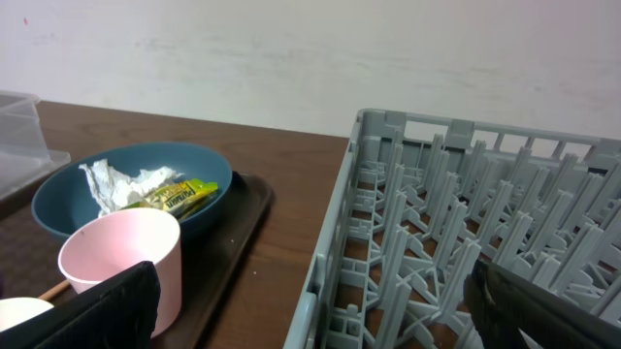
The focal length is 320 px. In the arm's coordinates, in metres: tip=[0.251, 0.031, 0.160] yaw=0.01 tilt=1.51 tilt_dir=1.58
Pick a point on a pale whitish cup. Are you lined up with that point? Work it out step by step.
Pale whitish cup: pixel (130, 237)
Going straight down, the gripper lands: below the picture
Offset right in the picture ≈ -0.140 m
Offset up in the picture ≈ 0.126 m
Picture right, in the arm's axes = (cos(yaw), sin(yaw)) = (cos(0.01), sin(0.01)) = (1.000, 0.010)
Picture up, in the arm's axes = (-sin(yaw), cos(yaw)) = (-0.010, 1.000)
Move = offset right × picture right + offset up × picture up = -0.140 × (1.000, 0.010) + 0.126 × (-0.010, 1.000) = (-0.141, 0.125) m
Target = tip + move = (0.251, 0.031) + (-0.141, 0.125) = (0.110, 0.156) m
Distance to move = √((-0.141)² + 0.125²) = 0.188 m
Lined up (within 0.02 m)? 0.188 ≥ 0.02, so no
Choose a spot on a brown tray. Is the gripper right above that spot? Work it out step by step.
Brown tray: pixel (212, 253)
Going straight down, the gripper lands: below the picture
Offset right in the picture ≈ -0.098 m
Offset up in the picture ≈ 0.183 m
Picture right, in the arm's axes = (cos(yaw), sin(yaw)) = (cos(0.01), sin(0.01)) = (1.000, 0.010)
Picture up, in the arm's axes = (-sin(yaw), cos(yaw)) = (-0.010, 1.000)
Move = offset right × picture right + offset up × picture up = -0.098 × (1.000, 0.010) + 0.183 × (-0.010, 1.000) = (-0.100, 0.182) m
Target = tip + move = (0.251, 0.031) + (-0.100, 0.182) = (0.151, 0.213) m
Distance to move = √((-0.100)² + 0.182²) = 0.208 m
Lined up (within 0.02 m)? 0.208 ≥ 0.02, so no
